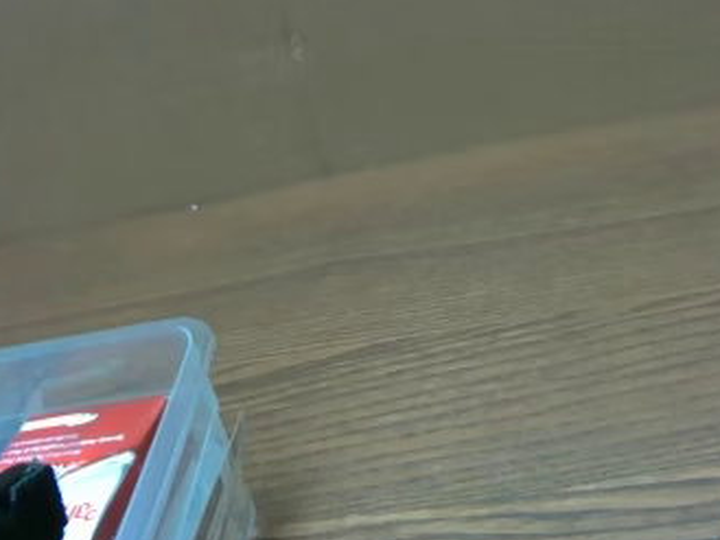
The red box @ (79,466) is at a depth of 27.5 cm.
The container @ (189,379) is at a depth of 27.6 cm.
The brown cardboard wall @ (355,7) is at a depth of 55.1 cm.
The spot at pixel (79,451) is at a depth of 28.3 cm.
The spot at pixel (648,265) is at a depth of 41.4 cm.
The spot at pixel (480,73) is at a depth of 57.3 cm.
